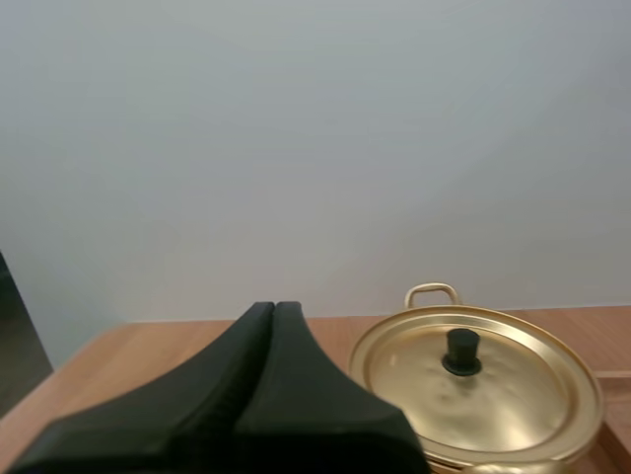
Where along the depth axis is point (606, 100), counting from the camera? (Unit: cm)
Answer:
39.8
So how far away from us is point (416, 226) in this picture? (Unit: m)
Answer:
0.463
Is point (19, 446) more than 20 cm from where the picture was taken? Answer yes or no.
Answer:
Yes.
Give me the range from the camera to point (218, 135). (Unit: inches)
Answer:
17.3
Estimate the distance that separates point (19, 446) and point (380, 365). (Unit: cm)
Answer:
33.0
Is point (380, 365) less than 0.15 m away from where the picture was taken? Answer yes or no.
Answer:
No.
